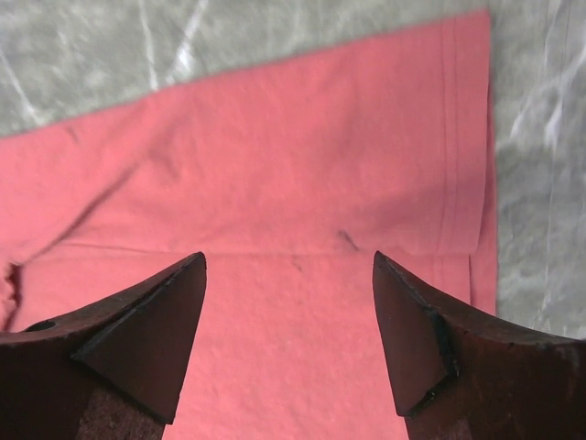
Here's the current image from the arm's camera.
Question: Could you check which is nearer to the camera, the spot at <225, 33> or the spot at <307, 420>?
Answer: The spot at <225, 33>

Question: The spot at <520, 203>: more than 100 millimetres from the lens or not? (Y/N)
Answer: Y

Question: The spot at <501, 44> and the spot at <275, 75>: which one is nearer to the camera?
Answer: The spot at <501, 44>

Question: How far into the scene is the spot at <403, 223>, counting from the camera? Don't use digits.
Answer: Two hundred nine millimetres

